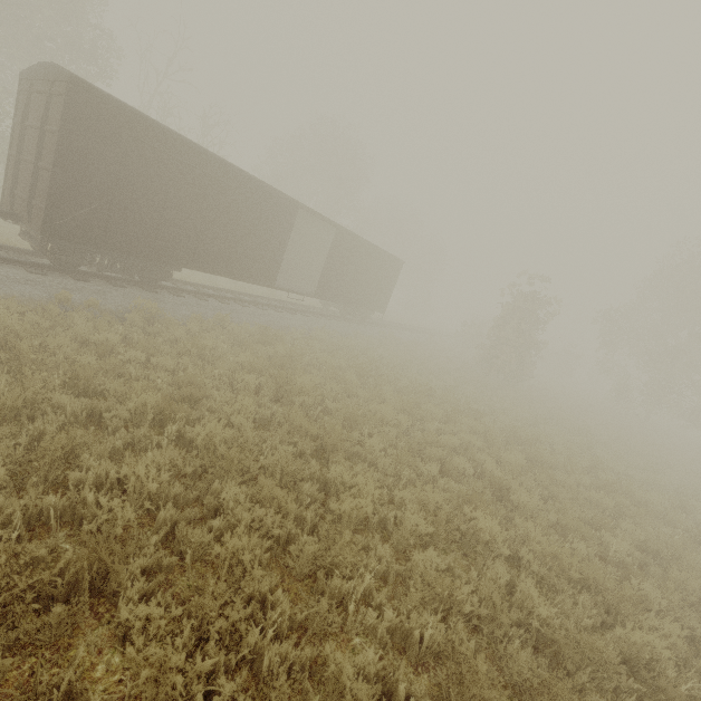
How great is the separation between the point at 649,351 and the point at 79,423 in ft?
110

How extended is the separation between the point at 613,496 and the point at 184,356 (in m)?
12.2

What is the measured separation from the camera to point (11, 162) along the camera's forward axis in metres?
9.89

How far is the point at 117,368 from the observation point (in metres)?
6.73

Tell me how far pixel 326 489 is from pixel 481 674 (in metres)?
3.25

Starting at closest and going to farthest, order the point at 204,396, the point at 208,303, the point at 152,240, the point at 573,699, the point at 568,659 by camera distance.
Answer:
the point at 573,699, the point at 568,659, the point at 204,396, the point at 152,240, the point at 208,303

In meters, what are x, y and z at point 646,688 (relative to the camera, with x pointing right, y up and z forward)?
(3.39, -3.86, 4.12)

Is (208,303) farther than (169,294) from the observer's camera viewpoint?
Yes

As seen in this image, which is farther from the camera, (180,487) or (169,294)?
(169,294)

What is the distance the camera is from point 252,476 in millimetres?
5341

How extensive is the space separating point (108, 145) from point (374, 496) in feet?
34.1

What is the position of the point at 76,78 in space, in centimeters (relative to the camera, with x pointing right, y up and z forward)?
(-615, 610, 795)

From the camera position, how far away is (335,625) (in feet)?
11.6

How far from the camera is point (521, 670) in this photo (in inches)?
142

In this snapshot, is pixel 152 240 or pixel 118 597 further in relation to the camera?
pixel 152 240

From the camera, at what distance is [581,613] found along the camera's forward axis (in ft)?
16.0

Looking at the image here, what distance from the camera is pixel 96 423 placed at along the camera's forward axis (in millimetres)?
5559

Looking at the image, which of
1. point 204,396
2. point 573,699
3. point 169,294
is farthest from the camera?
point 169,294

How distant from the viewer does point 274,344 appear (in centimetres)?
1212

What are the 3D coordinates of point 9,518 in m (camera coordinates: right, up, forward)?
(-3.31, -1.63, 3.44)

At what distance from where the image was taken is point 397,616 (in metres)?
4.23

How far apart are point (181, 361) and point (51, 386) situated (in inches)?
112
